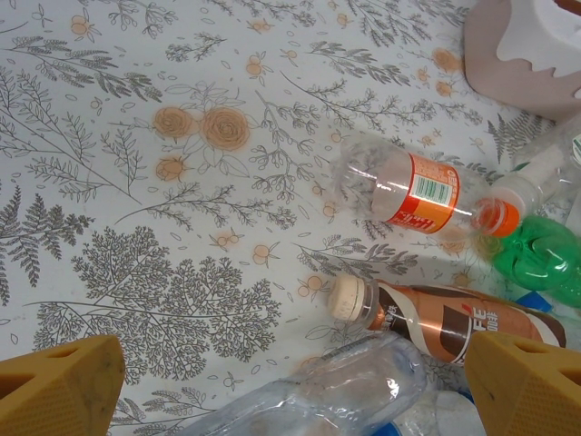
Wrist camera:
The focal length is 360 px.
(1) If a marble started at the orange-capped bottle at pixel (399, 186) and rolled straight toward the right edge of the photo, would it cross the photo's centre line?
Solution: no
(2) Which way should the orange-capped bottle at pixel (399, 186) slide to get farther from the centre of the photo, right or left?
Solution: right
